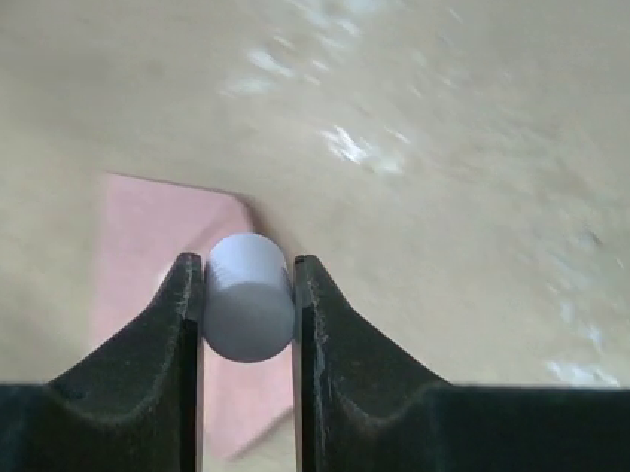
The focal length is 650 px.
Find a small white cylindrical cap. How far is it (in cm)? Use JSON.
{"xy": [247, 298], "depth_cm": 13.3}
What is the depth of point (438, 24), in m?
0.314
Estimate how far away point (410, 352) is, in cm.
33.0
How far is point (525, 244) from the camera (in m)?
0.298
